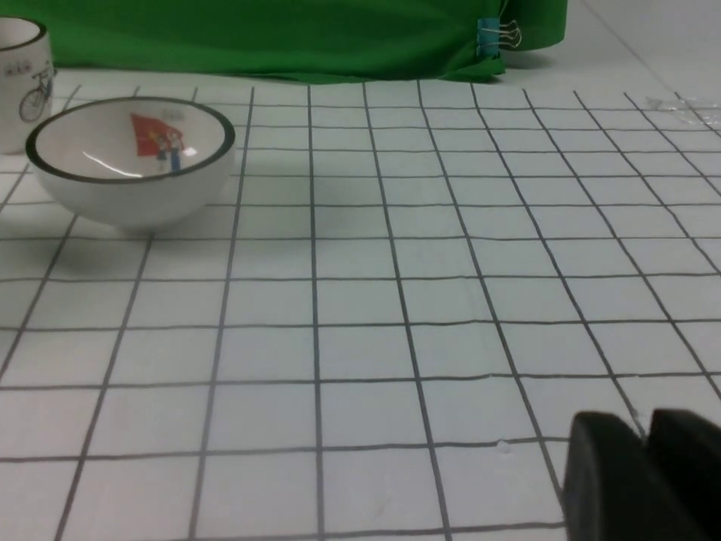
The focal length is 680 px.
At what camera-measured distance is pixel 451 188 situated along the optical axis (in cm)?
48.4

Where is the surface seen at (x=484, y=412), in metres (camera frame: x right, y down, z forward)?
(0.057, 0.066, 0.313)

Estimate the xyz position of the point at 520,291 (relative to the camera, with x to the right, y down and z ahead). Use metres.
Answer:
(0.092, 0.012, 0.389)

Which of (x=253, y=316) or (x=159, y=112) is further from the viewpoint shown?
(x=159, y=112)

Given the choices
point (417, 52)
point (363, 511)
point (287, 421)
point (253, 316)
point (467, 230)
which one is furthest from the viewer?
point (417, 52)

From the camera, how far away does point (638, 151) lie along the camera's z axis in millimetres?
544

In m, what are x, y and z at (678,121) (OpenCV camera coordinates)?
(0.281, -0.132, 0.597)

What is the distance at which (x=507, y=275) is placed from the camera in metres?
0.401

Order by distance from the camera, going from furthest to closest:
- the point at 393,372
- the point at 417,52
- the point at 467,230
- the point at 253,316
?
the point at 417,52
the point at 467,230
the point at 253,316
the point at 393,372

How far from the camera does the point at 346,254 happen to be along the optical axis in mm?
414

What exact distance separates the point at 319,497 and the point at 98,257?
0.210 metres

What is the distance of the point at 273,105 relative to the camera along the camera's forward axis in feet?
1.931

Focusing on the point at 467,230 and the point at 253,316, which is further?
the point at 467,230

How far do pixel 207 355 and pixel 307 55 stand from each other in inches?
14.96

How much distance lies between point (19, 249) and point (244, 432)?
7.78 inches

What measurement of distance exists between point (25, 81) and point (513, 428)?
0.385 m

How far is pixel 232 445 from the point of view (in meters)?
0.295

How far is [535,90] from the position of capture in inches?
25.35

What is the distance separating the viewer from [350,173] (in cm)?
49.7

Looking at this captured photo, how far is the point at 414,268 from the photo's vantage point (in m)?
0.404

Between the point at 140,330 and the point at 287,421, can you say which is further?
the point at 140,330

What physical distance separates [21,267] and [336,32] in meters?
0.358

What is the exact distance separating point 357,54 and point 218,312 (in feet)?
1.173
